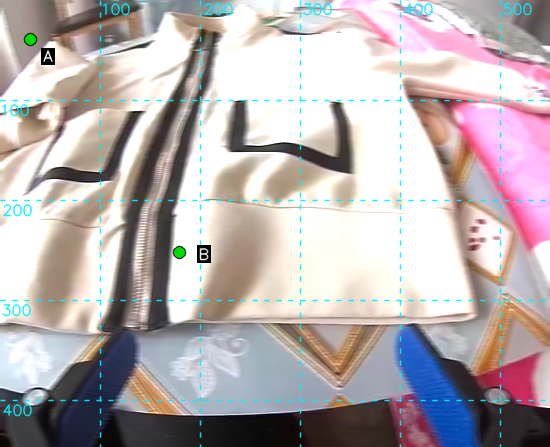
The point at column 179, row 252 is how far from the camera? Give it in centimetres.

19 cm.

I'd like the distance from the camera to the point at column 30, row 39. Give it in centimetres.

108 cm.

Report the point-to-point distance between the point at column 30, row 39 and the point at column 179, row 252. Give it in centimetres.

179 cm.

